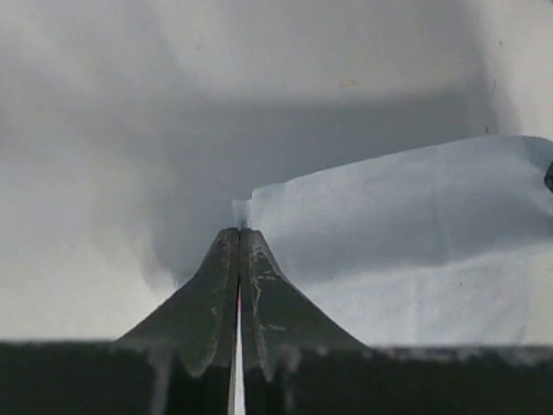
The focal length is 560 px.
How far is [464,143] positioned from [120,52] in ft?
0.36

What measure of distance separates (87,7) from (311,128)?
73 millimetres

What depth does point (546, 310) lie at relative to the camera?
24.1 cm

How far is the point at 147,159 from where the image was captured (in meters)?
0.15

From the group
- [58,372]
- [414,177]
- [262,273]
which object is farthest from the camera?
[414,177]

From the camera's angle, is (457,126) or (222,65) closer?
(222,65)

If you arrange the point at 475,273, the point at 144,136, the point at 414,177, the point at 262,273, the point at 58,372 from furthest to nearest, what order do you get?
the point at 475,273 → the point at 414,177 → the point at 144,136 → the point at 262,273 → the point at 58,372

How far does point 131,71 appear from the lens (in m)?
0.14

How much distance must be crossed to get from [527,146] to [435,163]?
3.2 cm

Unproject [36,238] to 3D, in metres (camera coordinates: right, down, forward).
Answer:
(-0.065, 0.008, 0.150)

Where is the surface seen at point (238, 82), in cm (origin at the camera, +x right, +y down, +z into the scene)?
(-1.1, -3.5, 15.7)

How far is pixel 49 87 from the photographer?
0.14 m

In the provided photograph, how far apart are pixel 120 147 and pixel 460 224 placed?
110 millimetres

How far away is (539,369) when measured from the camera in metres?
0.04

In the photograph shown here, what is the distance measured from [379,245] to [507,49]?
0.08 metres

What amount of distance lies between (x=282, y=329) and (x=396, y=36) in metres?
0.12

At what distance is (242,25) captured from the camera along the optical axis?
15.2 centimetres

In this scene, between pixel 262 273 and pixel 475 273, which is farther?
pixel 475 273

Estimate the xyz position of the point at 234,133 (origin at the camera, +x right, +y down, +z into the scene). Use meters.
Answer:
(-0.012, -0.022, 0.162)

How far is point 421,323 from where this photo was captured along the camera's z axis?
0.21 m

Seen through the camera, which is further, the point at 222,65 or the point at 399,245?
the point at 399,245

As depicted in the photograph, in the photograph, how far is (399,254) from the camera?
0.18 metres

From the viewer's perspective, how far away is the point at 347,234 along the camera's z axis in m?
0.18
